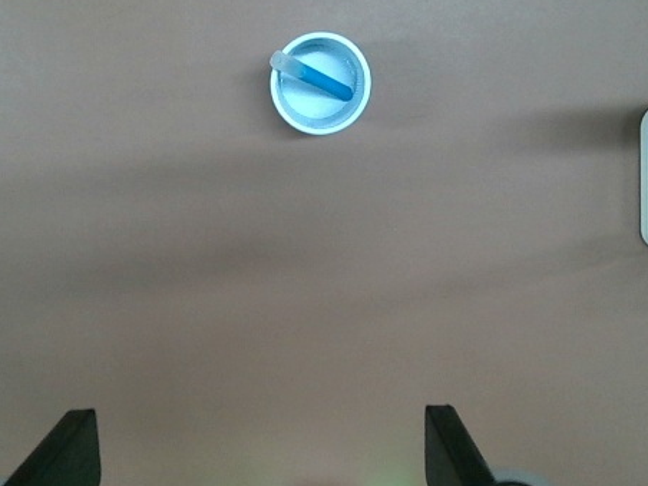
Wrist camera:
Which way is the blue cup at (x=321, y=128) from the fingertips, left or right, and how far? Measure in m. 0.035 meters to the right
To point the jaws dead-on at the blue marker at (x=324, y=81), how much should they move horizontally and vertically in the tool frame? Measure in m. 0.041 meters to the right; 0.147 meters up
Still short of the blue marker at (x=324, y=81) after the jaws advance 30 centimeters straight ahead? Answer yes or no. yes
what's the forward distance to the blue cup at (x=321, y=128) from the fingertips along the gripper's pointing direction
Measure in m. 0.359 meters
